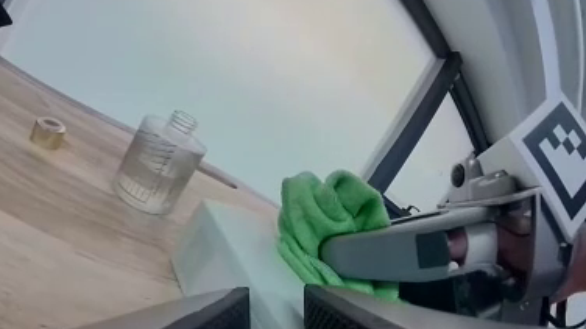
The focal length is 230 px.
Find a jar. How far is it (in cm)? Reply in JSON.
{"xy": [161, 161], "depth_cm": 18.7}
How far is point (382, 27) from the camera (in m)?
0.842
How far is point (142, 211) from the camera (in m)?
0.196
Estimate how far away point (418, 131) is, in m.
1.020
